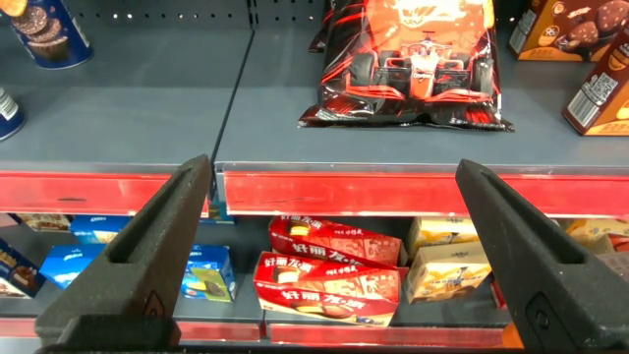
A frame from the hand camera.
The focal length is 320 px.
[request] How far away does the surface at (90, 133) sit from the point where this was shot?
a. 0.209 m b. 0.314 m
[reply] b. 0.314 m
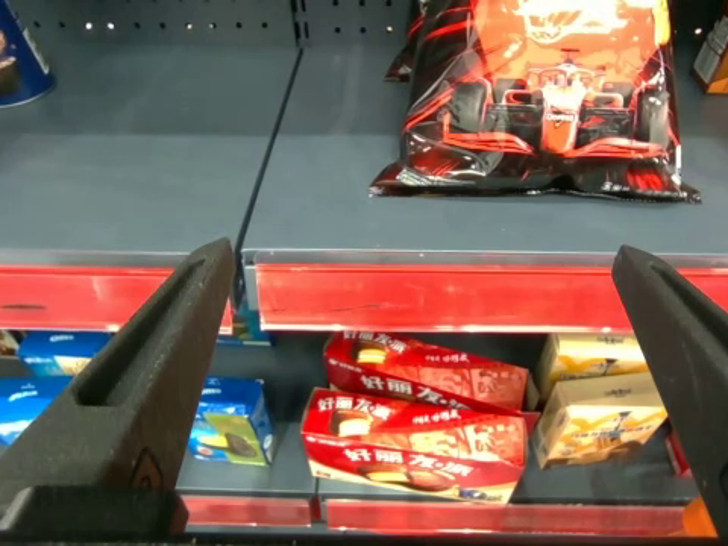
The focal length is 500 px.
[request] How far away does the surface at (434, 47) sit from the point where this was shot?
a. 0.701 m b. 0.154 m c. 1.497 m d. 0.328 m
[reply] d. 0.328 m
